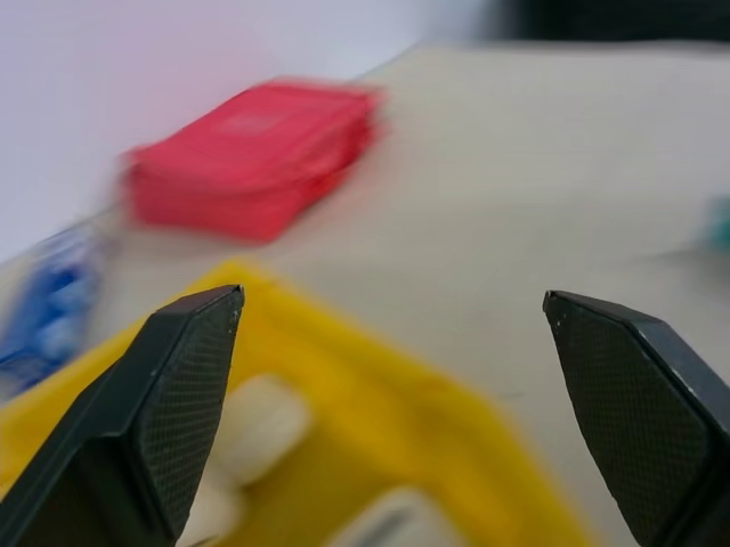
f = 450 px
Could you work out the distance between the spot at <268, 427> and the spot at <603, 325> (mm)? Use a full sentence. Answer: The distance of the spot at <268, 427> from the spot at <603, 325> is about 173 millimetres.
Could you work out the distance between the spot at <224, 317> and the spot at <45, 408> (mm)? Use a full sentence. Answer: The distance of the spot at <224, 317> from the spot at <45, 408> is about 152 millimetres.
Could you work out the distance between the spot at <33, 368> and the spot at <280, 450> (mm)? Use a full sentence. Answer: The distance of the spot at <33, 368> from the spot at <280, 450> is about 187 millimetres.
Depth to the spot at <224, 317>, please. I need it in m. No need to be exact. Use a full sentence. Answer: From the lens, the spot at <224, 317> is about 0.09 metres away.
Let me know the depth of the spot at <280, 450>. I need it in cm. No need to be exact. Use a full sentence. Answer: The z-distance from the camera to the spot at <280, 450> is 21 centimetres.
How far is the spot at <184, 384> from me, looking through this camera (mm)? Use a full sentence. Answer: The spot at <184, 384> is at a depth of 69 millimetres.
